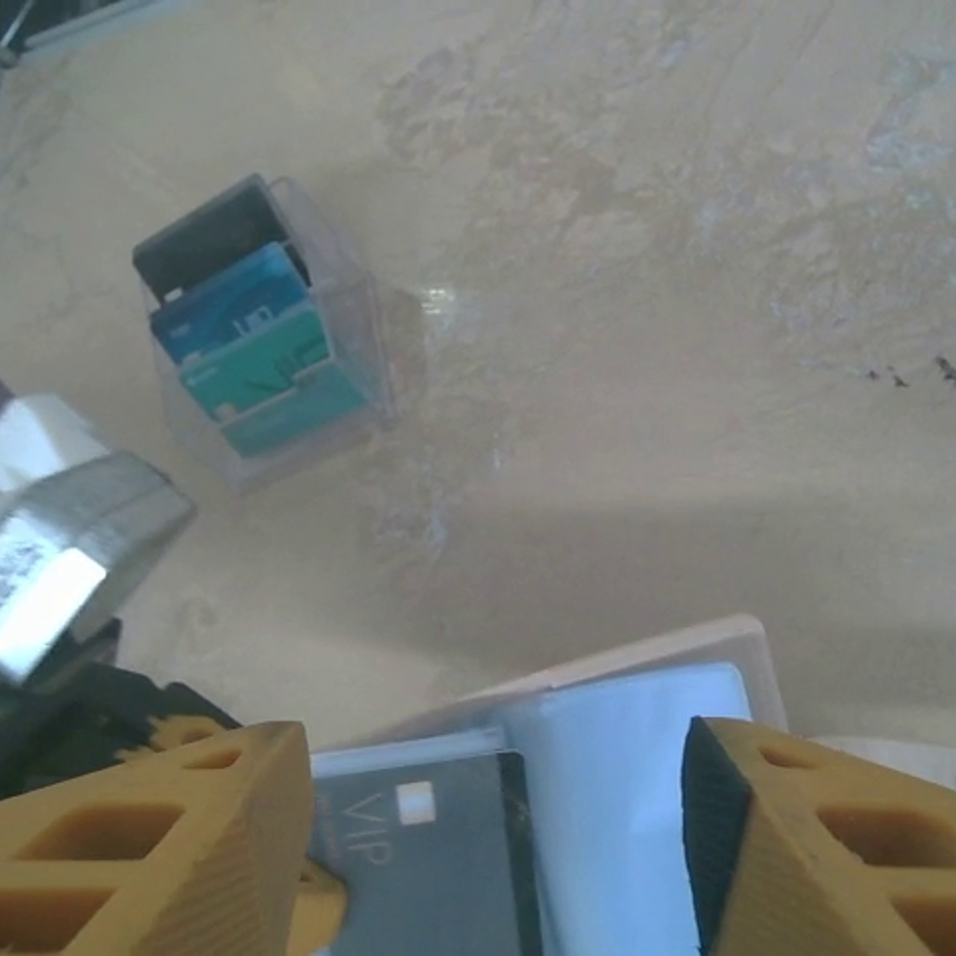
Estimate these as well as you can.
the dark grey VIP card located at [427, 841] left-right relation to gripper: Left
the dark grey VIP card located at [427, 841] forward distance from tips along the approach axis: 0.06 m
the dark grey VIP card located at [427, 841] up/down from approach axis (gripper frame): Down 0.09 m
